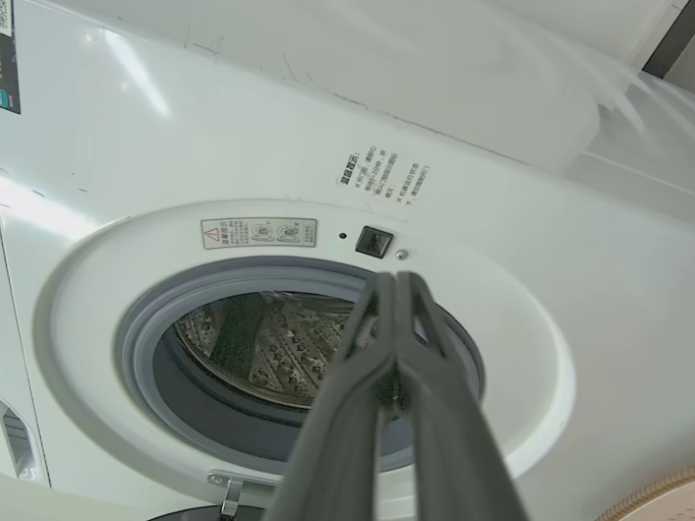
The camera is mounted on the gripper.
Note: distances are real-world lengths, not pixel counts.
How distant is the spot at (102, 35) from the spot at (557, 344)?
0.371 m
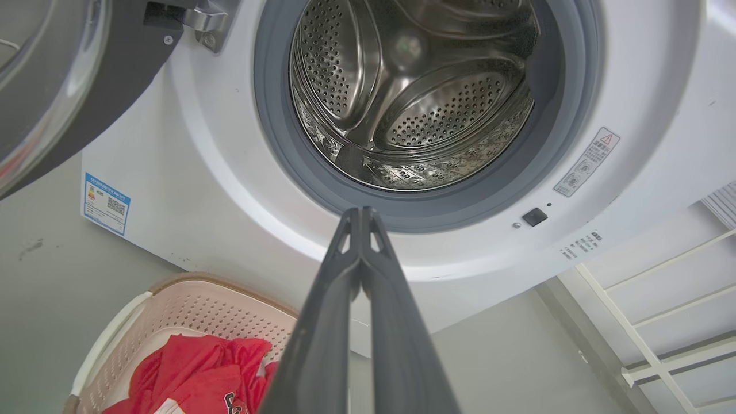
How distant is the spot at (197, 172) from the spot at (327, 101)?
0.424 m
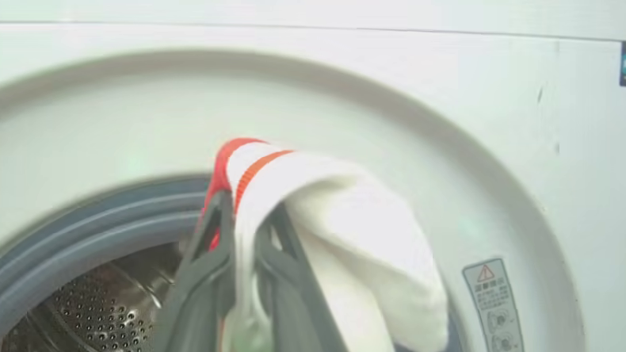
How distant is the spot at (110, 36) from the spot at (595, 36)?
0.258 m
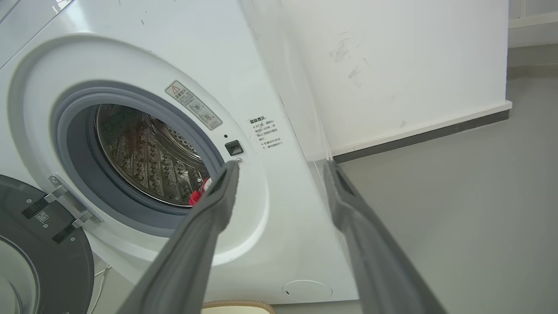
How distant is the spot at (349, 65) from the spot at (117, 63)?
0.708 m
